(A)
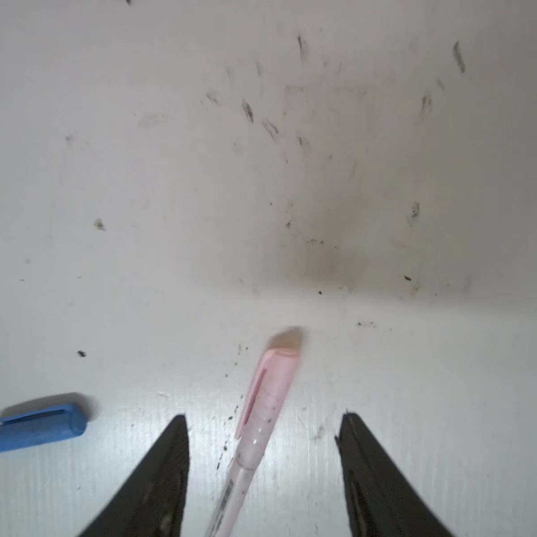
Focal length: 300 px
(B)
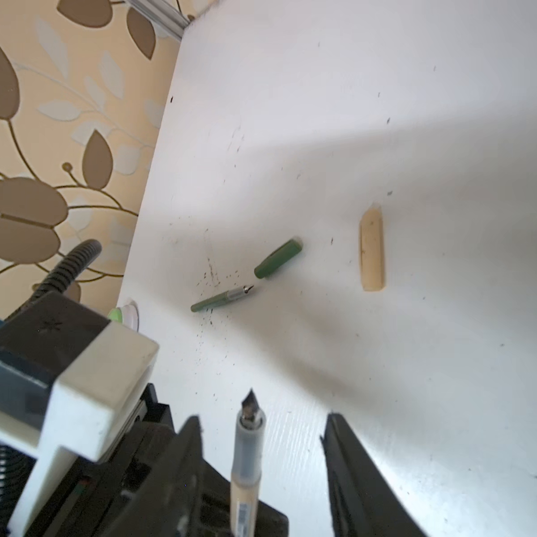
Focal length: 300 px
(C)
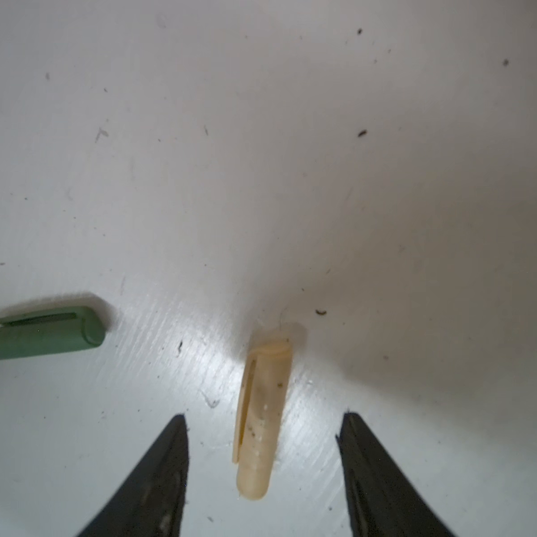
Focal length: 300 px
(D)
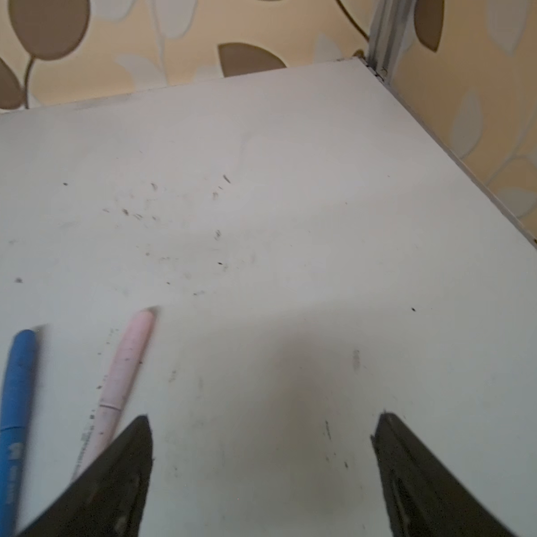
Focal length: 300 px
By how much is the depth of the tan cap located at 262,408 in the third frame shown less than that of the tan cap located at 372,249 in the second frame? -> 4.5 inches
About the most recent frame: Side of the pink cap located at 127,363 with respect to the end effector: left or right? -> left
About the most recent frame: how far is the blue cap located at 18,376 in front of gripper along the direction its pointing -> 2.9 inches
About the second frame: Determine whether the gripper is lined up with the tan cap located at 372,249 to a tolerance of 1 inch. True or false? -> false
